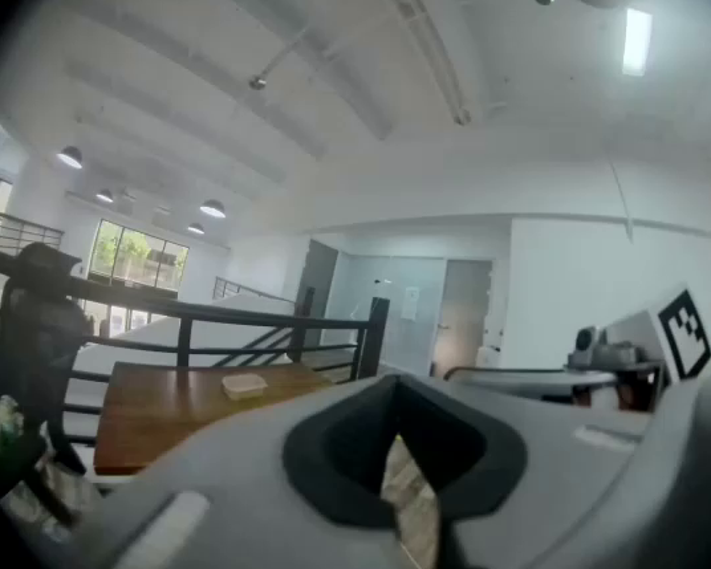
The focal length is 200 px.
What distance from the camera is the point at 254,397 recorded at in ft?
2.531

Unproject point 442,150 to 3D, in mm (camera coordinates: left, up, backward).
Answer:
(-986, 1610, -1950)

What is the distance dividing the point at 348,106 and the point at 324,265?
3481 mm

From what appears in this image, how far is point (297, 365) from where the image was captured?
1277mm

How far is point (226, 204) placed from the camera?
543.1cm

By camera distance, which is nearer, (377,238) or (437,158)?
(437,158)

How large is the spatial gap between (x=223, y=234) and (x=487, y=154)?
7.386 m

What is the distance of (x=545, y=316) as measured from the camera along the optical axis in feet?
3.713

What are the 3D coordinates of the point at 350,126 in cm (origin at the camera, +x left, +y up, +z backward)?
(15.5, 255.2, -274.8)

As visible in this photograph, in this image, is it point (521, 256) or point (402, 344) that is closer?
point (521, 256)

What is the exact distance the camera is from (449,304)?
12.373ft

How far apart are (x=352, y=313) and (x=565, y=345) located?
4.465 meters

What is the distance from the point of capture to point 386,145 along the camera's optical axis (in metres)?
2.566

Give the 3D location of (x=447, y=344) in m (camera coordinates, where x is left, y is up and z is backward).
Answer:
(-1.838, -1.234, -3.680)

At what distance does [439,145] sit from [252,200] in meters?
5.365

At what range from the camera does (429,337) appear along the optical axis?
12.749 feet

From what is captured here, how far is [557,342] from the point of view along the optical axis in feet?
3.402

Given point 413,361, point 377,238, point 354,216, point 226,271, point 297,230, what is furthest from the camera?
point 226,271

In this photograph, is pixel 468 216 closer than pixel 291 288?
Yes

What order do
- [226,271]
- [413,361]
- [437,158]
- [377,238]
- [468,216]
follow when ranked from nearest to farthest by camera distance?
[468,216] < [437,158] < [413,361] < [377,238] < [226,271]

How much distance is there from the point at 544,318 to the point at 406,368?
10.963 ft

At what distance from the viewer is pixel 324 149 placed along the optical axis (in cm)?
343.8

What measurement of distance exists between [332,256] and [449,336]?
11.259 ft
